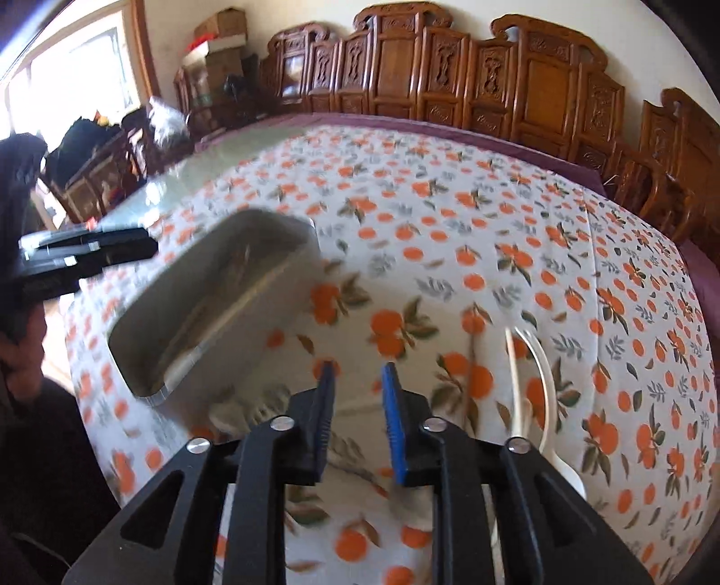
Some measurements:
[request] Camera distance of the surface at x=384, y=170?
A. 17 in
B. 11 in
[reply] A
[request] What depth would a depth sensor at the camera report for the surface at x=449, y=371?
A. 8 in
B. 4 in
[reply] A
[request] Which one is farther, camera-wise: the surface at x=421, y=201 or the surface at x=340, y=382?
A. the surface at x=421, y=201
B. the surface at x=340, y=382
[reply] A
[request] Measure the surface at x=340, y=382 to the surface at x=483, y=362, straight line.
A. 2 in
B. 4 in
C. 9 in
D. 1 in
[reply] B
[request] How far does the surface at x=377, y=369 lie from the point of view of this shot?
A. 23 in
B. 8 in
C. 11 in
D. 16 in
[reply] B
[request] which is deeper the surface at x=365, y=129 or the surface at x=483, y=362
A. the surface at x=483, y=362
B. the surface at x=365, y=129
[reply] B
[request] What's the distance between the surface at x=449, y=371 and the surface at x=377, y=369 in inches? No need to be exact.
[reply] 2 in
